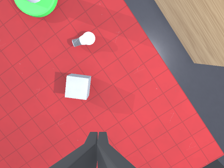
Operator: Next: the point at (92,36) or the point at (204,78), which is closer to the camera?
Robot: point at (92,36)
Operator: What is the true 3D distance from the cube at (77,86) to the bulb at (84,39) in centimetres?
Robot: 9.9
Operator: Which is the more faraway one, the bulb at (84,39) or the point at (173,62)?
Robot: point at (173,62)
Operator: In this photo, does the cube at (77,86) lie less than 20 cm from the point the shot was taken from? Write 1 for yes and 0 for no.
Robot: 0
